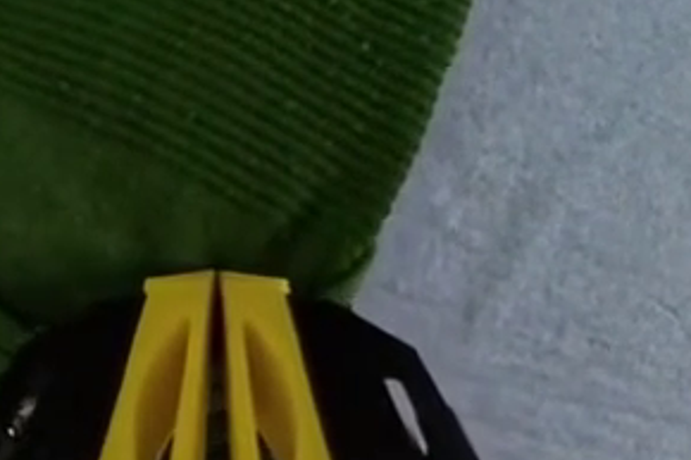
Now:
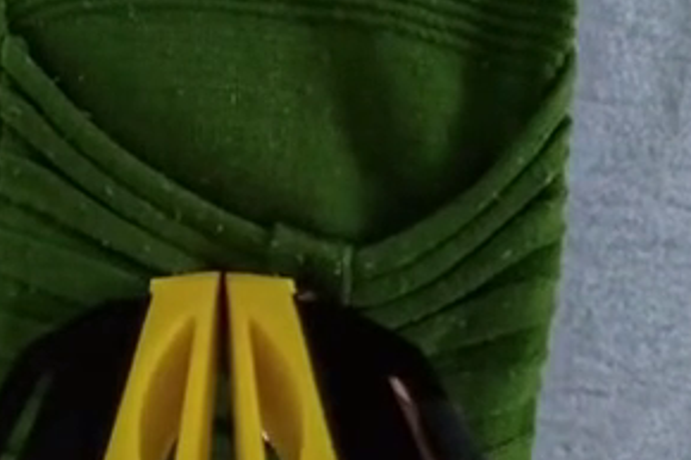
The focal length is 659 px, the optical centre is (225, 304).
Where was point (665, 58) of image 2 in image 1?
[473, 269]
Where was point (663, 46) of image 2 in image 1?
[474, 258]
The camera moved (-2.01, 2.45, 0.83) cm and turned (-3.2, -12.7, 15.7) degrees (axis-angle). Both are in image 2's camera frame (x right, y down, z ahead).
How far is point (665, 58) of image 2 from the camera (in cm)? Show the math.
Match in image 1: (473, 269)
Lens distortion: too large to triangulate
Estimated depth ≈ 15.2 cm
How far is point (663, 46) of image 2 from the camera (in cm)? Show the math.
Match in image 1: (474, 258)
Lens distortion: too large to triangulate
Estimated depth ≈ 15.2 cm
